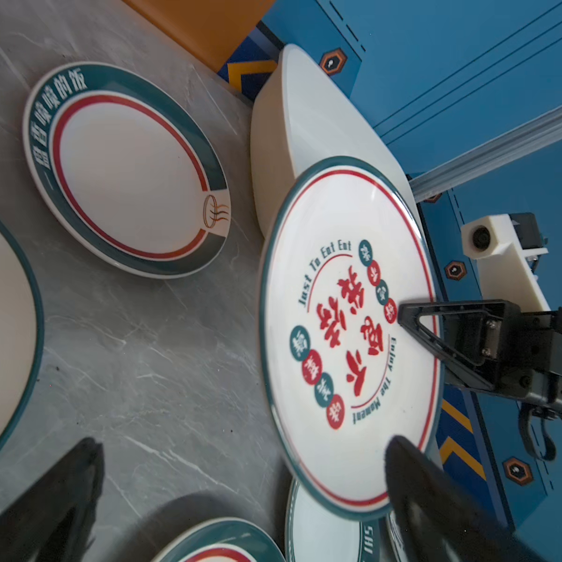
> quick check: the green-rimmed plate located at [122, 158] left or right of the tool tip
left
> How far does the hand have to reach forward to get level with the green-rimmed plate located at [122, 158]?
about 26.6 centimeters
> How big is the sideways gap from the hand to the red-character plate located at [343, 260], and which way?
right: 7.0 centimeters
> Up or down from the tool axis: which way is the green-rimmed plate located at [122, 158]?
up
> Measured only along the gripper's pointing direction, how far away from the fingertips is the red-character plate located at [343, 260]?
about 13.0 centimeters
